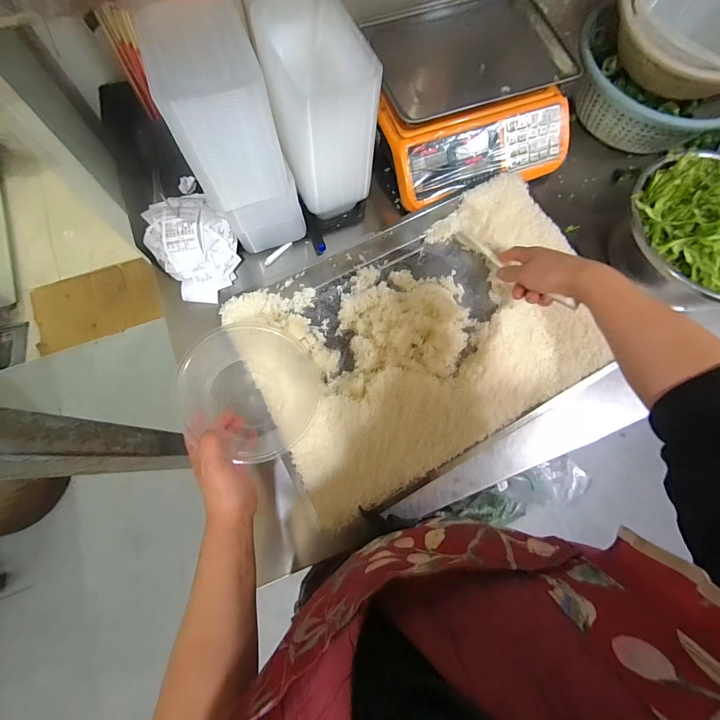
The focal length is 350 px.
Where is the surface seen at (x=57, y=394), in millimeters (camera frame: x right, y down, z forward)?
(-1182, 136, 1354)

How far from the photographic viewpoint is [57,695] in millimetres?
1156

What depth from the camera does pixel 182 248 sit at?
1.798 feet

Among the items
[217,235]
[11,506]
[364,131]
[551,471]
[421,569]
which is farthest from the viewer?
[11,506]

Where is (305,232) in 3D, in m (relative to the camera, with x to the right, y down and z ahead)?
(-0.100, -0.232, 0.632)

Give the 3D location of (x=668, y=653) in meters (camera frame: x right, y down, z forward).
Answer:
(0.139, 0.133, 0.157)

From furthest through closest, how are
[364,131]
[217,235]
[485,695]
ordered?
[217,235] → [364,131] → [485,695]

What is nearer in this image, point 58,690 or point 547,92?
point 547,92

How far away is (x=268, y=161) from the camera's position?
1.527ft

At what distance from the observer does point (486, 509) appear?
97.5cm

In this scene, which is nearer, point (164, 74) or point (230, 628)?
point (230, 628)

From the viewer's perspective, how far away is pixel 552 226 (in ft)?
1.988

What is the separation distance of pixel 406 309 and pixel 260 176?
0.952 feet

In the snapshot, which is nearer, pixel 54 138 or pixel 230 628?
pixel 230 628

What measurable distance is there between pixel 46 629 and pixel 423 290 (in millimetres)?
1711

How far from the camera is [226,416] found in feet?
1.579

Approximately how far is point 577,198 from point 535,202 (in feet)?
0.538

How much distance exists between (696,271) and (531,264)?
30.1 centimetres

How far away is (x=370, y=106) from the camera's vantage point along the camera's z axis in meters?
0.463

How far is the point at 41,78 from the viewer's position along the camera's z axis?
516 millimetres

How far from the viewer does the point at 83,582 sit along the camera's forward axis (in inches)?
49.00

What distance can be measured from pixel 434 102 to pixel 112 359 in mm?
1333

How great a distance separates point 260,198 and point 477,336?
1.330 feet
